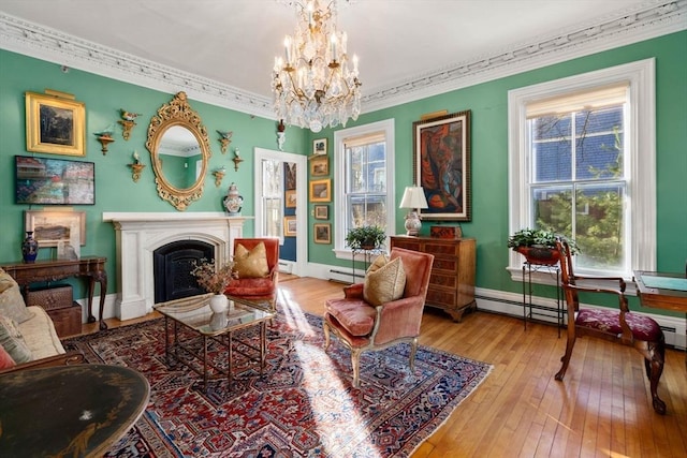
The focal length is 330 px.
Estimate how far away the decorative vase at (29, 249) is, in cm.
334.6
